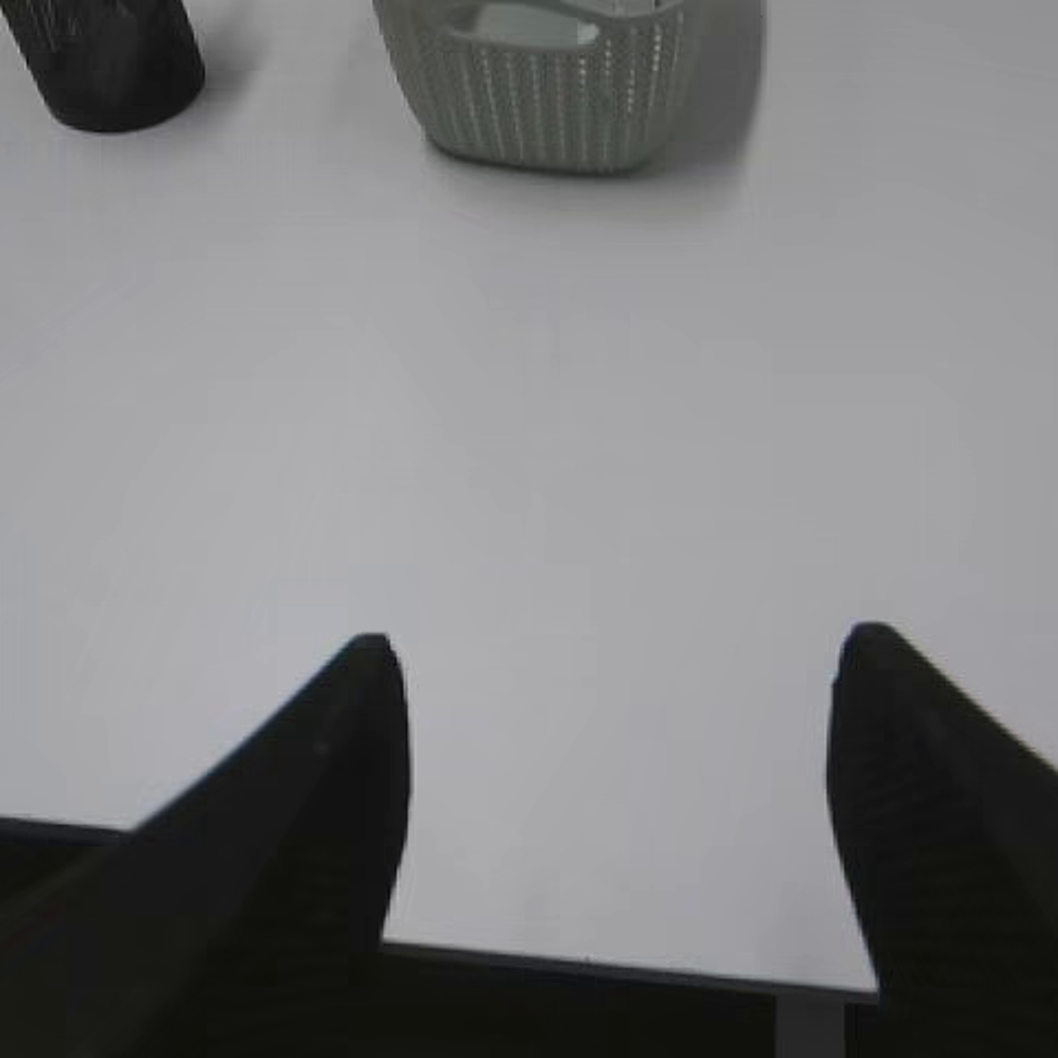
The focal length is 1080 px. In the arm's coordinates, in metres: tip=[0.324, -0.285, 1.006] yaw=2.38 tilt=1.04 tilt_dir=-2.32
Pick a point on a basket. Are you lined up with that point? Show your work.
Basket: at (505, 93)
Where the gripper would land, going straight down: (625, 1040)
Error right in the picture ~ -0.047 m
Error up in the picture ~ 0.363 m
Picture right, in the arm's axes = (cos(yaw), sin(yaw)) = (cos(2.38), sin(2.38)) = (-0.724, 0.690)
Picture up, in the arm's axes = (-sin(yaw), cos(yaw)) = (-0.690, -0.724)
Move = error right * picture right + error up * picture up = -0.047 * (-0.724, 0.690) + 0.363 * (-0.690, -0.724) = (-0.216, -0.295) m
New position = tip + move = (0.324, -0.285) + (-0.216, -0.295) = (0.108, -0.580) m
Length of the move = sqrt((-0.216)**2 + (-0.295)**2) = 0.366 m
Lined up (within 0.02 m)? 0.366 >= 0.02, so no
